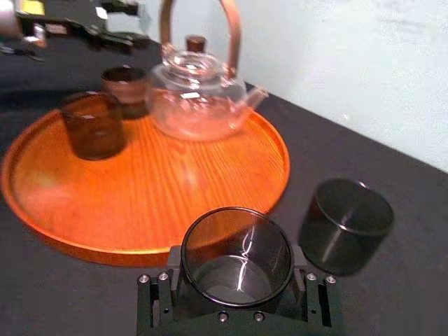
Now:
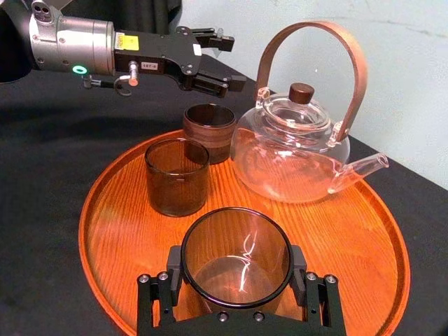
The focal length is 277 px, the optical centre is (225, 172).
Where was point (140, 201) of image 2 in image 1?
[64, 155]
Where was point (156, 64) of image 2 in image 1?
[64, 28]
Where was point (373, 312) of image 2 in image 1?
[261, 205]
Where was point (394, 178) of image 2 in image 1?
[295, 118]
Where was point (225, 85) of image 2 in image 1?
[131, 44]
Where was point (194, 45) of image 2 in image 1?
[98, 8]
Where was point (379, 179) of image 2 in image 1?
[282, 119]
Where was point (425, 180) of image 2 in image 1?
[320, 117]
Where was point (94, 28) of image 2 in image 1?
out of view
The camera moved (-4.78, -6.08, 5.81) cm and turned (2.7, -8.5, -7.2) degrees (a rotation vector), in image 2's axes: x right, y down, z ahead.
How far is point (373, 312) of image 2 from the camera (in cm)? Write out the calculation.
Same point in image 1: (261, 205)
Lens distortion: small
With the camera's turn undone = (261, 205) rotated by (-2.7, 8.5, 7.2) degrees = (299, 227)
Parallax in y = 227 - 312 = -85 px
Pixels from centre = 227 - 172 = 55 px
Depth = (focal length · move down - pixels from centre · move ahead) / parallax = (277 · (-6.08) - 55 · 5.81) / (-85) = (-1684.16 - 319.55) / (-85) = -2003.71 / (-85) = 23.6 cm
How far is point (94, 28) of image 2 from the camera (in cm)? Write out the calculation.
Same point in image 1: out of view, so can't triangulate
Estimated depth ≈ 28.6 cm
